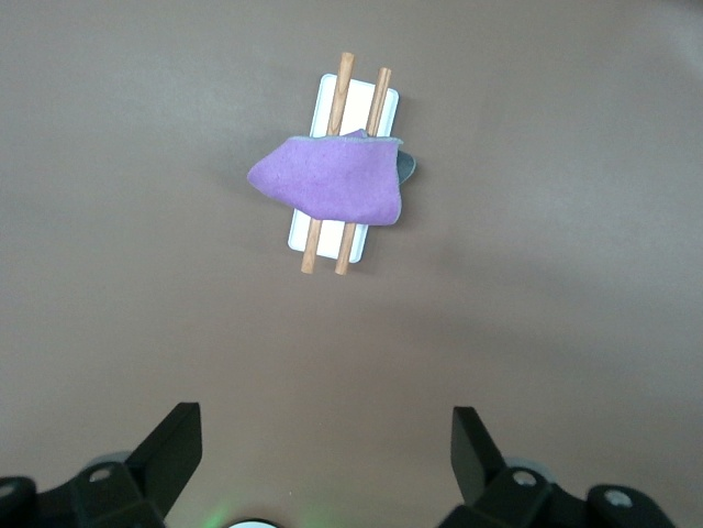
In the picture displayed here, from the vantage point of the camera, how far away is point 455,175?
1.967 ft

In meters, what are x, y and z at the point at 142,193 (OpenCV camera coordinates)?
(-0.301, -0.107, 0.600)

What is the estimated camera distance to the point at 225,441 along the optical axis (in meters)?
0.681

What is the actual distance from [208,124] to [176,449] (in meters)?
0.539

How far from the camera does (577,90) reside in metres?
0.577

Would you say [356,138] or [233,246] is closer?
[356,138]

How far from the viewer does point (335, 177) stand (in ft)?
1.523

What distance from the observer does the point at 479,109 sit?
0.582 metres

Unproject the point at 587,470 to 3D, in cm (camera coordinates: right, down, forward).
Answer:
(38.4, 33.3, 69.8)

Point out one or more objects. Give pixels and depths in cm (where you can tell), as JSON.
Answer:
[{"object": "towel", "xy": [335, 182], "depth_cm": 46.6}, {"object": "rack", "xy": [326, 97]}]

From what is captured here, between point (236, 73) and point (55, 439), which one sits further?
point (55, 439)

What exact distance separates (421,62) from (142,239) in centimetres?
46.3

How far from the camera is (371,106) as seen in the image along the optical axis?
1.598 feet

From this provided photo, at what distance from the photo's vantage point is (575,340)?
0.652 m

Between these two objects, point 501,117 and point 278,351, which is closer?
point 501,117

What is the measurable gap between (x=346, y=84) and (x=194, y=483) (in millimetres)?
654

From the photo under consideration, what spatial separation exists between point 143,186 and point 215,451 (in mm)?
427

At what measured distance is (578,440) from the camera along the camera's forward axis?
27.04 inches
